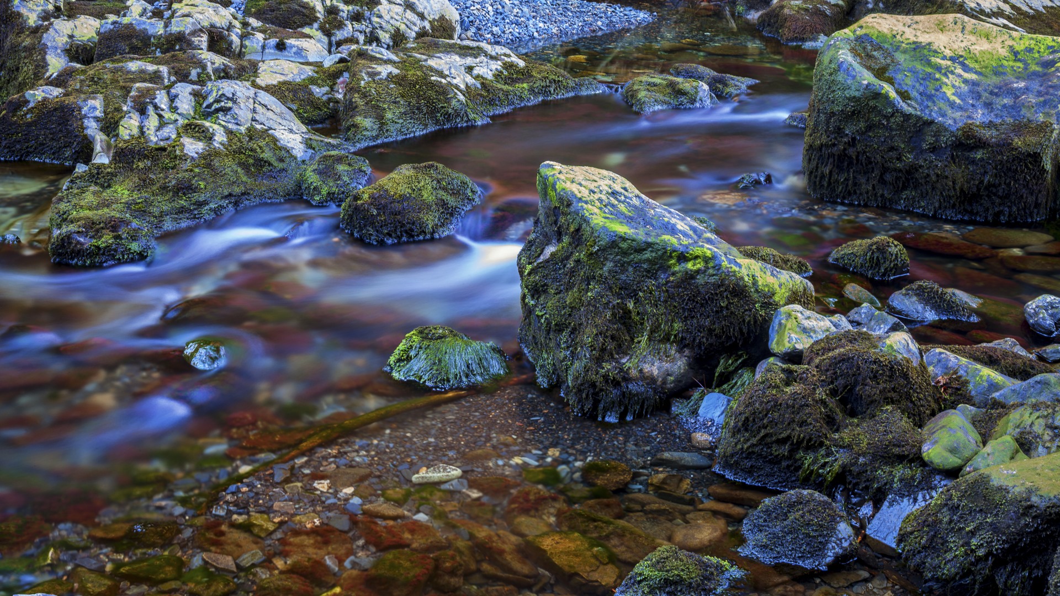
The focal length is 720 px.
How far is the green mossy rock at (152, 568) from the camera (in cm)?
375.0
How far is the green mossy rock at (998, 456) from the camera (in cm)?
356.1
